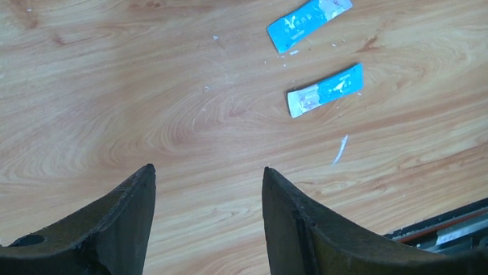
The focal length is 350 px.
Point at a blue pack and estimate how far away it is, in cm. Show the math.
Position in the image: (291, 29)
Edges: (302, 6), (316, 29)
Span in the image = sqrt((316 - 302)^2 + (29 - 6)^2) = 27 px
Actual span: about 2.2 cm
Depth = focal length * actual span / span in the image = 350 * 2.2 / 27 = 28.5 cm
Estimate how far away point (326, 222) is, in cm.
8.9
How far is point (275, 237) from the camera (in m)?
0.116
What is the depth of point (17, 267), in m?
0.043
